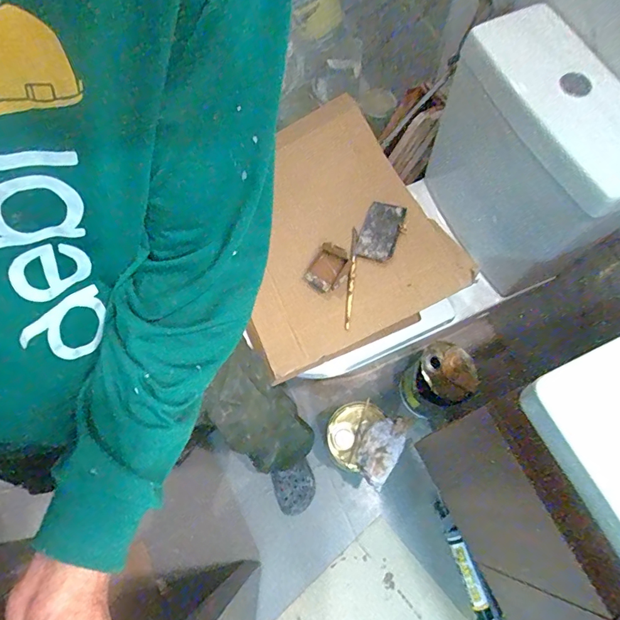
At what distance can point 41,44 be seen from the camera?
0.17 m

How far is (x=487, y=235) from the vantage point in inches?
35.06

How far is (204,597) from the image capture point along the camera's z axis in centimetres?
106.3

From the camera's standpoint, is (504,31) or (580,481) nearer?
(580,481)

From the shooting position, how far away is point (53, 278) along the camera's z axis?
0.976ft

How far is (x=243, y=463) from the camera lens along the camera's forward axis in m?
1.18

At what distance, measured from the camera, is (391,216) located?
0.83 metres

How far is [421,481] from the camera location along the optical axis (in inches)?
45.12

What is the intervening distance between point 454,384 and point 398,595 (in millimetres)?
540

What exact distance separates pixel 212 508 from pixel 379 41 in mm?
1267

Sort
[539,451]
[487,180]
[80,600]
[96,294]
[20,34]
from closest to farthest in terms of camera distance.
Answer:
[20,34] → [80,600] → [96,294] → [487,180] → [539,451]

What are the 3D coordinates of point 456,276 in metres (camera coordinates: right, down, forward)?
(0.267, -0.061, 0.804)

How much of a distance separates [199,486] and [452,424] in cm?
67.3

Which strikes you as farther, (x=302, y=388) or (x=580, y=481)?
(x=302, y=388)

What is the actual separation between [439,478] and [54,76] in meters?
1.14

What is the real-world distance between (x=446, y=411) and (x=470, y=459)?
120 millimetres

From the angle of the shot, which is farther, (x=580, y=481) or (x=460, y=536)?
(x=460, y=536)

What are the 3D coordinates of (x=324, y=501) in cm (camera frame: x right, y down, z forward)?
(3.7, 50.5, 116.6)

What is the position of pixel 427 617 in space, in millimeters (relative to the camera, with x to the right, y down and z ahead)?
(284, 742, 1063)

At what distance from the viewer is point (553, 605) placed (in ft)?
3.13

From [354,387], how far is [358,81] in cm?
84.0

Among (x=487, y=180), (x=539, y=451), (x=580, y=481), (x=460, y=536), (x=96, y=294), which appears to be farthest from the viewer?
(x=460, y=536)

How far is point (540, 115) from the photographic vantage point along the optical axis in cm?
58.7
